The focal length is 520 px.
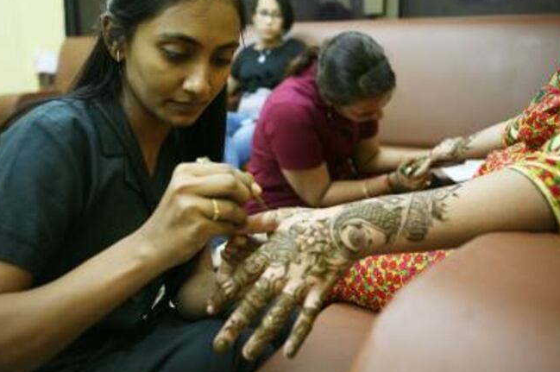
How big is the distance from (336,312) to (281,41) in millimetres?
2129

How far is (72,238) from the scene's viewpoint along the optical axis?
0.76 metres

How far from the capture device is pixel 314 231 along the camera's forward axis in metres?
0.69

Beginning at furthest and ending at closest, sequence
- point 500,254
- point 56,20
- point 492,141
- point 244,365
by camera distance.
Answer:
point 56,20
point 492,141
point 244,365
point 500,254

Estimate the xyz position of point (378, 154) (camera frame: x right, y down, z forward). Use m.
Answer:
(0.37, -0.12, 1.97)

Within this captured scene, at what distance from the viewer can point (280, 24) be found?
283cm

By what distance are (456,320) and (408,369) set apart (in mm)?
64

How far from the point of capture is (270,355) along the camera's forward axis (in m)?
0.86

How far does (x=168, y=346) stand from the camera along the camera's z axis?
80 cm

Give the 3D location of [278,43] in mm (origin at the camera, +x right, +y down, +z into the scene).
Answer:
(-10, -795, 2866)

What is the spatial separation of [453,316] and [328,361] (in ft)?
1.42

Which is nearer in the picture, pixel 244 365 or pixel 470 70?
pixel 244 365

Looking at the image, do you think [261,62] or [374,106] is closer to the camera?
[374,106]

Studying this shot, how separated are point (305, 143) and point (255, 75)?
1436 mm

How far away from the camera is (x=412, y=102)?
2243 millimetres

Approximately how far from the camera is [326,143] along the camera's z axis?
170 centimetres

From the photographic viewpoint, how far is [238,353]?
2.66 feet

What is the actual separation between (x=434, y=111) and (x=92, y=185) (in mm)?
1743

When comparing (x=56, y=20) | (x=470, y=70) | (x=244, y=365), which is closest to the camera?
(x=244, y=365)

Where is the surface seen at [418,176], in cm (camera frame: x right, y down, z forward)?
(43, -3, 164)

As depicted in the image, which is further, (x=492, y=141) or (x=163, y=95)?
(x=492, y=141)

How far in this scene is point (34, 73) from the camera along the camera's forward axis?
144 inches

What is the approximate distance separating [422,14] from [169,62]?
235cm
